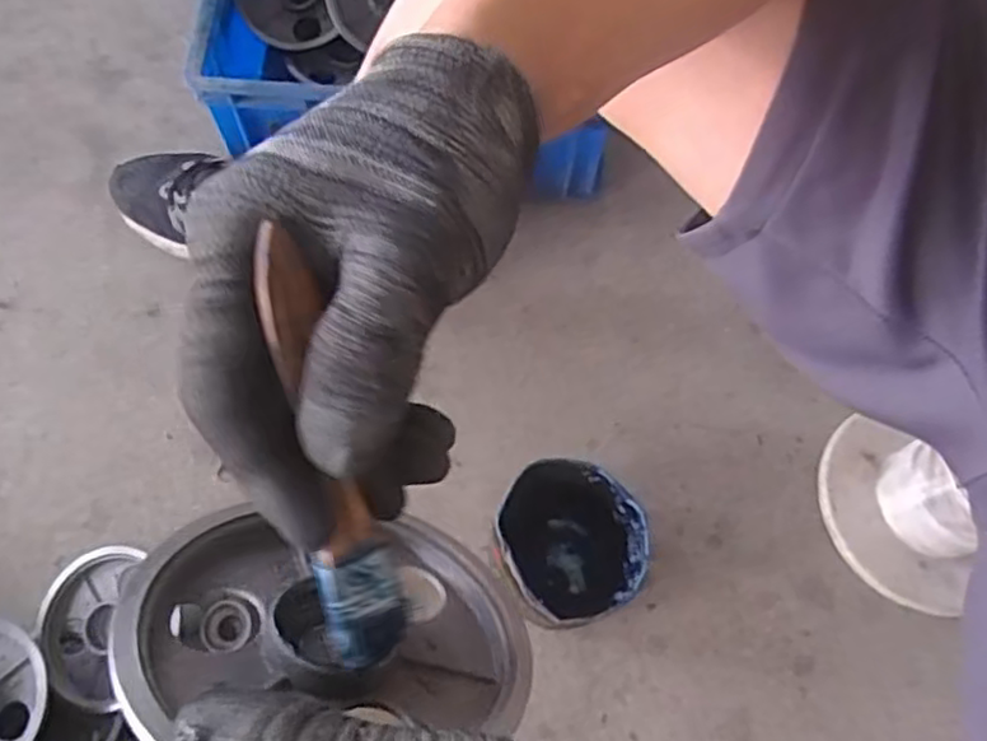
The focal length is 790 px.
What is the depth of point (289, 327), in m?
0.209
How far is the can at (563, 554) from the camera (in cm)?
66.7
